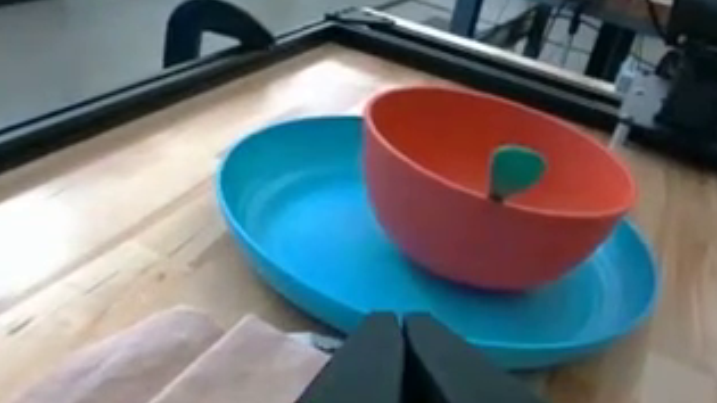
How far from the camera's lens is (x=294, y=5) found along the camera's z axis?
12.992ft

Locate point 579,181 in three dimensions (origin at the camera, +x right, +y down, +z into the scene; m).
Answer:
(0.131, -0.012, 0.442)

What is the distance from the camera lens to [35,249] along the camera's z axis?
14.53 inches

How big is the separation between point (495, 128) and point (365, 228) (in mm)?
111

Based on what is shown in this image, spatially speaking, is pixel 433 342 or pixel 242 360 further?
pixel 242 360

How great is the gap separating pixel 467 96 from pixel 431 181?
5.52 inches

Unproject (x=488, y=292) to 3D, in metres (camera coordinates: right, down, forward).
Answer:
(0.070, 0.049, 0.398)

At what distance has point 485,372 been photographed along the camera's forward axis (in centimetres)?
8.4

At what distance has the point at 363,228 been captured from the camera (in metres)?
0.438

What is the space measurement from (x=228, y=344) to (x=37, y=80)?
2.617 meters

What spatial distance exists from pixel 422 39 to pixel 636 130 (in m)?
0.245

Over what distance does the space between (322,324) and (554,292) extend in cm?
13.6

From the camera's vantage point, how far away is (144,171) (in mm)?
463

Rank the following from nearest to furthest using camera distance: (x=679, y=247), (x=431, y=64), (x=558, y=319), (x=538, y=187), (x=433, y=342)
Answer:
(x=433, y=342) < (x=558, y=319) < (x=538, y=187) < (x=679, y=247) < (x=431, y=64)

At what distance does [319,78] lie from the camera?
67.9 centimetres

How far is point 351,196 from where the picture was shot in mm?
471

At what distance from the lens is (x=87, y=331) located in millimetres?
324

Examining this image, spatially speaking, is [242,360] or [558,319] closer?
[242,360]

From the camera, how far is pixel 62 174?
44.0 centimetres

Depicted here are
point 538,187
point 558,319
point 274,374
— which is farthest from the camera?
point 538,187

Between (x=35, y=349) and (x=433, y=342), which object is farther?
(x=35, y=349)

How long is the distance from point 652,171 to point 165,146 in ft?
1.327

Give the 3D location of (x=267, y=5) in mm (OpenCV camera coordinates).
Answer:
(-477, -1019, 3865)
